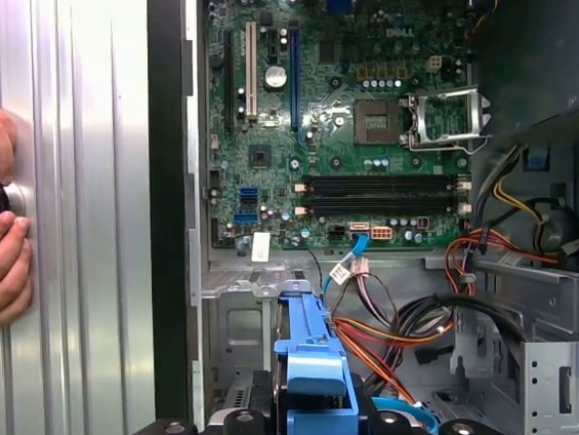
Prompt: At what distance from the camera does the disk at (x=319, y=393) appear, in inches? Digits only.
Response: 4.7

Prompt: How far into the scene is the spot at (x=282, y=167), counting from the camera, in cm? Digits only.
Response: 38.2

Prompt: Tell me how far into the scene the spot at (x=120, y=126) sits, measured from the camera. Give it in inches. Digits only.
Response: 15.8

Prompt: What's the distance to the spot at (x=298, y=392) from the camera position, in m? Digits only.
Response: 0.119

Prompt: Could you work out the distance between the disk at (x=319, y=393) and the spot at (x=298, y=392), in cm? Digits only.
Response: 0.6

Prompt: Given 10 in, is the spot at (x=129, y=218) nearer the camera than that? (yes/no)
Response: no

